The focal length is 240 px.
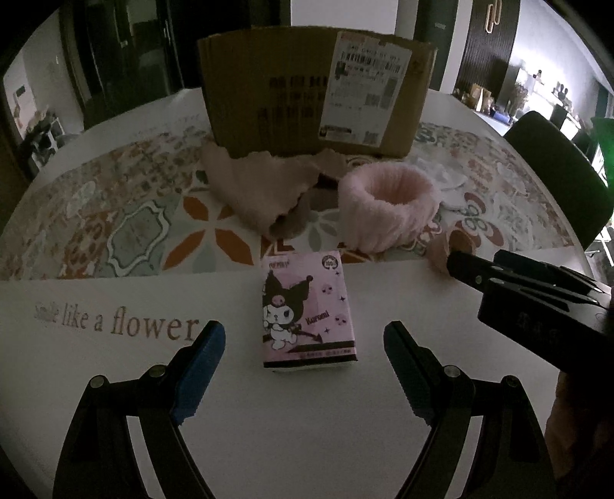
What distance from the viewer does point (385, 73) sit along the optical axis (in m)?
0.165

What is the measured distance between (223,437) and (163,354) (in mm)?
74

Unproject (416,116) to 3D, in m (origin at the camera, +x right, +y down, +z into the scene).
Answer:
(0.125, -0.161, 0.204)

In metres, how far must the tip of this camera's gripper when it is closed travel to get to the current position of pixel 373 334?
0.055

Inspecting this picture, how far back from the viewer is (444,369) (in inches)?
2.71

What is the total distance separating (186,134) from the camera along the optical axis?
306 millimetres

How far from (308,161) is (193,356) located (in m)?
0.229

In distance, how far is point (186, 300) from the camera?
16.4 cm

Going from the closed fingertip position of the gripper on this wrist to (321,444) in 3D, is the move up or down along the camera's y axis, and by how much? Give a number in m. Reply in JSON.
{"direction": "down", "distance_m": 0.079}

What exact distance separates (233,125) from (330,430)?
282mm

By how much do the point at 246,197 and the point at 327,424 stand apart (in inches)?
7.45

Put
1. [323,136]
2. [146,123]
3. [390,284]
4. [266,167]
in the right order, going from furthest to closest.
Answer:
1. [146,123]
2. [323,136]
3. [266,167]
4. [390,284]

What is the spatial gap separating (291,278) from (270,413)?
0.286ft

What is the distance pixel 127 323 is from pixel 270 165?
19.4 cm

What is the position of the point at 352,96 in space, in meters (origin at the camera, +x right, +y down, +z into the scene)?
(0.048, -0.164, 0.191)

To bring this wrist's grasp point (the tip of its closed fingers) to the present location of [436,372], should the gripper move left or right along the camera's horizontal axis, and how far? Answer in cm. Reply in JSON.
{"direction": "right", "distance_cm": 4.9}

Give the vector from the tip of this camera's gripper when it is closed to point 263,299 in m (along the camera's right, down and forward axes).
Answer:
(-0.024, -0.012, 0.006)

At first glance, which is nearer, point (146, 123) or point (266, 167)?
point (266, 167)

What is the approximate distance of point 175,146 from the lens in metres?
0.287

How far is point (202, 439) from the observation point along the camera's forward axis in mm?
111

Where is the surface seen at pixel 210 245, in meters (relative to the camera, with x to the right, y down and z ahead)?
(-0.080, -0.013, 0.190)

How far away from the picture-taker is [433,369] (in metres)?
0.072

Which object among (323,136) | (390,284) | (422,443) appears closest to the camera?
(422,443)

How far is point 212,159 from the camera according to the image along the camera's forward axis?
0.230 meters

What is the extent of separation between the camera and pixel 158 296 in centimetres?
16.4

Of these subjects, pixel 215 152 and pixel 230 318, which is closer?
pixel 230 318
